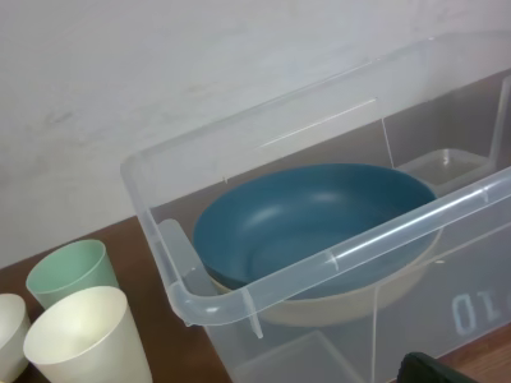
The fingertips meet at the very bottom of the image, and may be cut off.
Q1. Which way is the blue bowl at (299, 210) from the gripper, left or right?
A1. Right.

Q2. does the gripper need to shift right to line up with the green cup at (67, 268)
Write 1 for yes and 0 for no.
A2. 0

Q3. How far back from the lens is the green cup at (67, 268)? No need to be exact. Write numbers in words.
A3. Forty centimetres.

Q4. The blue bowl at (299, 210) — how far ahead of the fingertips along the approach axis? No need to be exact. Write numbers in words.
A4. Thirty-two centimetres.

